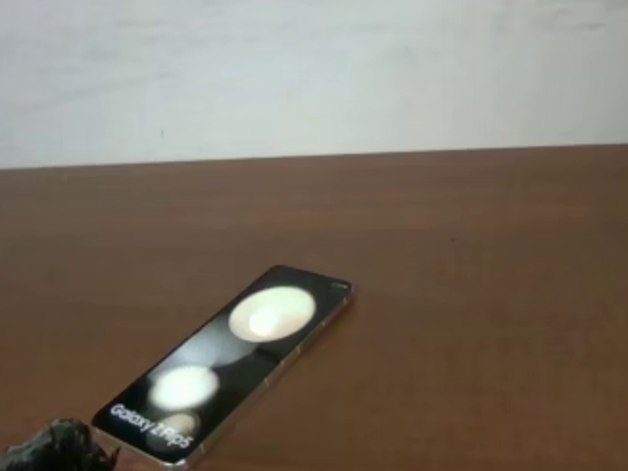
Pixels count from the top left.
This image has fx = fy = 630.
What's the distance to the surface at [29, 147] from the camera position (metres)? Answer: Around 0.727 metres
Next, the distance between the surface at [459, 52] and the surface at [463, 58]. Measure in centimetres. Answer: Around 0.6 centimetres
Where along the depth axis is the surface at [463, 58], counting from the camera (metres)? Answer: Around 0.559 metres
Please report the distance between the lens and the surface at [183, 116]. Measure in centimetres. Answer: Around 66.2 centimetres
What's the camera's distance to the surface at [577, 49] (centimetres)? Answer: Around 52.8 centimetres
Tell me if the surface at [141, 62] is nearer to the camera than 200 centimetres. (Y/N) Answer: Y
